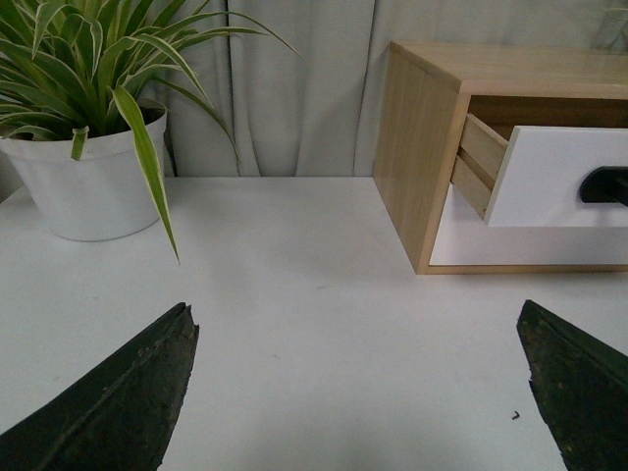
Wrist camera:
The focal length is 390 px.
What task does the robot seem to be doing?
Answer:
It seems to be opening or closing the drawer of the small cabinet, though one photo can't show which.
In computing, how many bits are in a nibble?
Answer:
Four bits
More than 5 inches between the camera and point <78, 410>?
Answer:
no
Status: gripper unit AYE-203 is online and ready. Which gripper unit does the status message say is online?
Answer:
The message says gripper unit AYE-203 is online.
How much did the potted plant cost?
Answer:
I can't tell from the photo what the plant cost.
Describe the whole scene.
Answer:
A leafy green plant in a white pot and a small wooden cabinet with a white front sit on a white surface, with a pale curtain behind them. The cabinet has a drawer pulled open with a black handle. Two dark gripper fingers reach in from the lower corners.
